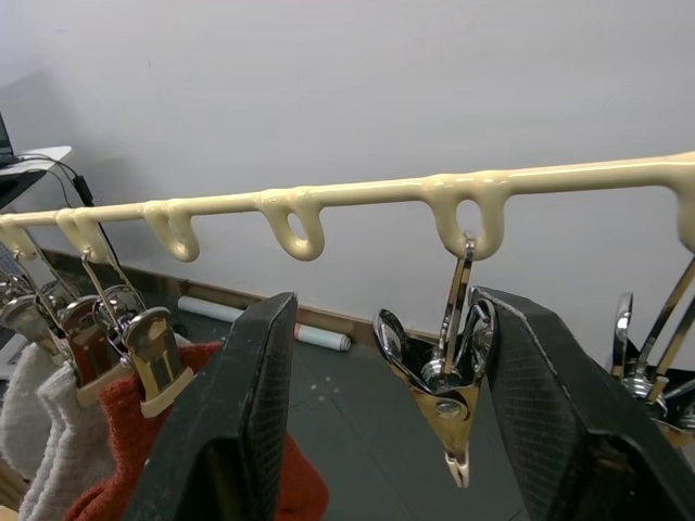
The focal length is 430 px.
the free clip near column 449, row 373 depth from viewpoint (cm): 10
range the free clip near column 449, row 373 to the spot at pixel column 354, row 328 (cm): 104
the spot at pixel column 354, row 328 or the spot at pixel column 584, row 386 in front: spot at pixel column 584, row 386
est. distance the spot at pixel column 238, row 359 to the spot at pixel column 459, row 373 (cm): 5
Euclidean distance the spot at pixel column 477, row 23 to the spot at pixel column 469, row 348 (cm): 70
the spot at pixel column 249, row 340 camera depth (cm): 8
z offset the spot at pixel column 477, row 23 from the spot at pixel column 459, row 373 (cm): 56
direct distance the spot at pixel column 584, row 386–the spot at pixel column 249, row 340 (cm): 6
